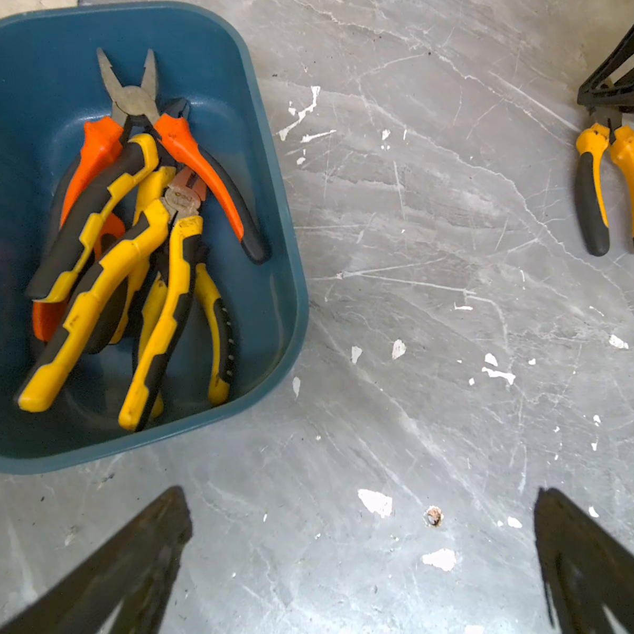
How far in front of the end effector tip, along its axis, is the black-and-yellow handle at <53, 282>? No need to be exact. Reply in plain English.
I'd say 10 centimeters.
How far in front of the end effector tip, along its axis, is the dark teal storage box at <21, 89>? No need to be exact. Reply in plain English.
I'd say 21 centimeters.
Should the jaws be shifted right to match up with the black-and-yellow handle at <53, 282>? Reply YES or NO.
NO
which way to nudge the arm for the dark teal storage box at <21, 89>, left or right
Reply in plain English.
My answer: left.
